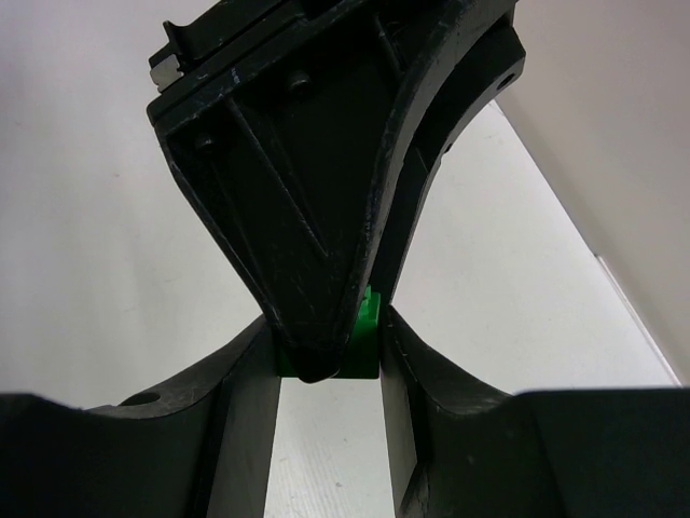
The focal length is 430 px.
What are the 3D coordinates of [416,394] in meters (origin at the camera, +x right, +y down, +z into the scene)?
(0.012, 0.023, 0.076)

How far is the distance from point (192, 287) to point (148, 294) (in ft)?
0.120

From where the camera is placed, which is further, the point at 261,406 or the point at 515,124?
the point at 515,124

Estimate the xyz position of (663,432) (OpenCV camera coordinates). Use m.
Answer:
(0.024, 0.013, 0.031)

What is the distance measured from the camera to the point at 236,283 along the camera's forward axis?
1.299 feet

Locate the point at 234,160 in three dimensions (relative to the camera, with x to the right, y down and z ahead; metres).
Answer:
(-0.030, -0.028, 0.115)

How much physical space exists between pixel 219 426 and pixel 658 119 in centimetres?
63.6

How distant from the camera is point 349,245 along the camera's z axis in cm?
11.3

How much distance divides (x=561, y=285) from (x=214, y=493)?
560mm

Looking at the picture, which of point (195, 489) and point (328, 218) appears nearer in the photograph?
point (195, 489)

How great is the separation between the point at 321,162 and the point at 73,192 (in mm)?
368

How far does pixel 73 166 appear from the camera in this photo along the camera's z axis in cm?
39.6

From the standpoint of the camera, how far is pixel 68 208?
1.232ft

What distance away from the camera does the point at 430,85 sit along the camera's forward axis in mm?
101

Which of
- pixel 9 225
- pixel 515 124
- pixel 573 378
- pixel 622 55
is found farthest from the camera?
pixel 515 124

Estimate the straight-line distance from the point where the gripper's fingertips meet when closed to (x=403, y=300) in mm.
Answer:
310

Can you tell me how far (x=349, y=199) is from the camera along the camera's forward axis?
0.362 feet

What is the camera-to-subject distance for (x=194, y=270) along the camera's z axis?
389mm

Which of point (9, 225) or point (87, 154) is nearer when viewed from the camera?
point (9, 225)

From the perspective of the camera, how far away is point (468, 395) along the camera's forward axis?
7.3 centimetres

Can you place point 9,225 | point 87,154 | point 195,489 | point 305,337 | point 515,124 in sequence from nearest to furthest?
1. point 195,489
2. point 305,337
3. point 9,225
4. point 87,154
5. point 515,124

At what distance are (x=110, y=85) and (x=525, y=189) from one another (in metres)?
0.549

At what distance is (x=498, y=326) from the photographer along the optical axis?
478mm

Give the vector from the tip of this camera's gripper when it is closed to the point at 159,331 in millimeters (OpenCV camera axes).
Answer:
(-151, 39, 203)

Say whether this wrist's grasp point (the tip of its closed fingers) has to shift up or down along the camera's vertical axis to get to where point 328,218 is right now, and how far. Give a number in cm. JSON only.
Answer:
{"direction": "up", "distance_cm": 3.1}

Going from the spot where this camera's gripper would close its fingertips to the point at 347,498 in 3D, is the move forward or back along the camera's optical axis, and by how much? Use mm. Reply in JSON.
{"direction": "forward", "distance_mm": 191}

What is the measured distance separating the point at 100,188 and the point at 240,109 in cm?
35.7
